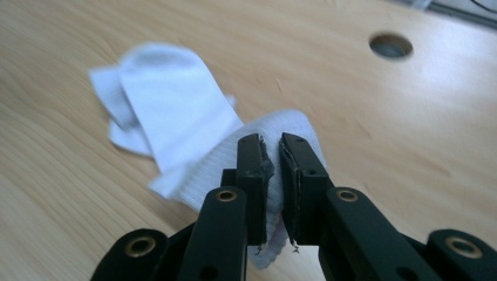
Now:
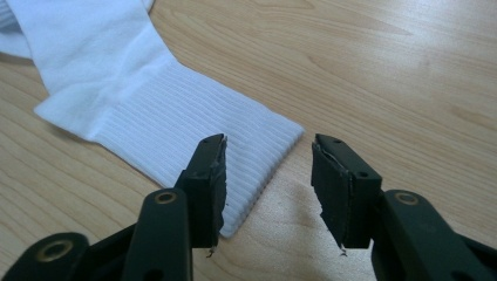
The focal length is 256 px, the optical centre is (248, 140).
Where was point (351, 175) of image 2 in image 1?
on the gripper
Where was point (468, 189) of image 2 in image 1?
out of view
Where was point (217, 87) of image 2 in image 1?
hidden
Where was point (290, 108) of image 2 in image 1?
hidden
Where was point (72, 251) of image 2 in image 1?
on the gripper
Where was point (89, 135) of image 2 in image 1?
hidden
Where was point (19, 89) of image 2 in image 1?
[136, 183]
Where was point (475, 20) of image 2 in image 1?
out of view
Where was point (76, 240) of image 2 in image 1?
on the gripper
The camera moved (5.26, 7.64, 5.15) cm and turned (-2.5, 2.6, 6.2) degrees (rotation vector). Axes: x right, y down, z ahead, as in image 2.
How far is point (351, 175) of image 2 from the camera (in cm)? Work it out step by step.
Same point in image 1: it moves with the camera, so can't triangulate
Depth ≈ 7.2 cm
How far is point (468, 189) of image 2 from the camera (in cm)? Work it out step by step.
Same point in image 1: out of view, so can't triangulate
Depth ≈ 12.9 cm
